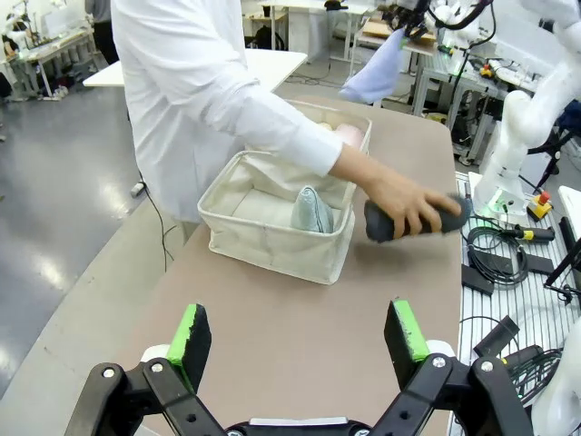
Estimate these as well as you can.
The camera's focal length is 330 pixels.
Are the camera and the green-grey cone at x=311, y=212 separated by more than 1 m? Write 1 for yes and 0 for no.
0
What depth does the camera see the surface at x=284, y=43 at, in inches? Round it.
It's 156 in away.
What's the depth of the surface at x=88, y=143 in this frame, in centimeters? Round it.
Close to 266 cm.
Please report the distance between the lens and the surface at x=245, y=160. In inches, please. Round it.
Around 29 in.
